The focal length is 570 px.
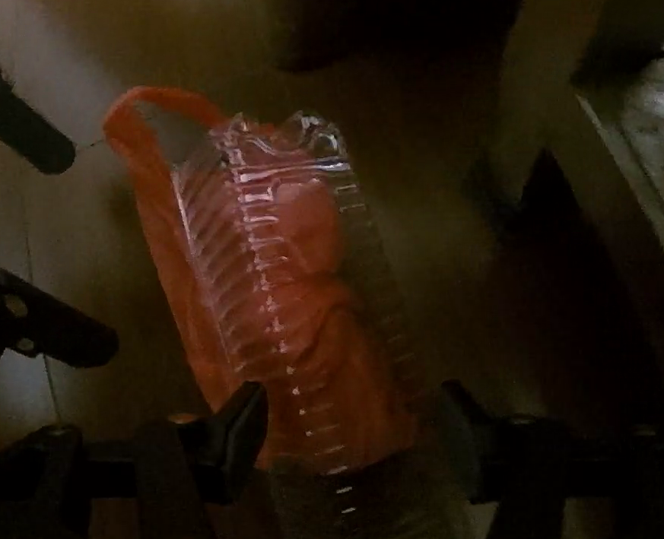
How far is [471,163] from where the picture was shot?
0.246m

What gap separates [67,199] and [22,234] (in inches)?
1.25

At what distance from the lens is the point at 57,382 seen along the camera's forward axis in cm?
23.9

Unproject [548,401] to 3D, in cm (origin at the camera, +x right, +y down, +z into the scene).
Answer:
(8.9, 5.5, 21.8)

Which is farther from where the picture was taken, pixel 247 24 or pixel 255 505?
pixel 247 24

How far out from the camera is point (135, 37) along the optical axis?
11.72 inches

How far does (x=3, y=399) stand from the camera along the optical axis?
9.33 inches

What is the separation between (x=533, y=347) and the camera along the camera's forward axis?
225 mm

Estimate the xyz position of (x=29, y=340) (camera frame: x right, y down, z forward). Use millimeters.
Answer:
(-97, 23, 162)

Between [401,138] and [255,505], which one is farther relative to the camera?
[401,138]

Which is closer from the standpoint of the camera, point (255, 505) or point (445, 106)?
point (255, 505)

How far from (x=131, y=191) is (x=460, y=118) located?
0.540ft

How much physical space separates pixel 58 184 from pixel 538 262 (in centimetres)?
24.3

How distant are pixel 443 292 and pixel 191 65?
181 mm

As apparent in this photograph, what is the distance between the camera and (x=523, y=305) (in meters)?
0.230

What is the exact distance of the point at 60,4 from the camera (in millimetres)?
312

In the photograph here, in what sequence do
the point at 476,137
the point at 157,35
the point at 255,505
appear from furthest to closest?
the point at 157,35 > the point at 476,137 > the point at 255,505

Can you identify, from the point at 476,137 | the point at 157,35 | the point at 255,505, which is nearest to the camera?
the point at 255,505

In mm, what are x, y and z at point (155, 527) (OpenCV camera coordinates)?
(-22, 32, 63)

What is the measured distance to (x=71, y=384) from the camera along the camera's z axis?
0.784 feet

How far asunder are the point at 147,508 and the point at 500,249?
0.653 feet

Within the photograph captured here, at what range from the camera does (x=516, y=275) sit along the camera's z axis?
0.233m

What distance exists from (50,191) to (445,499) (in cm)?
24.5
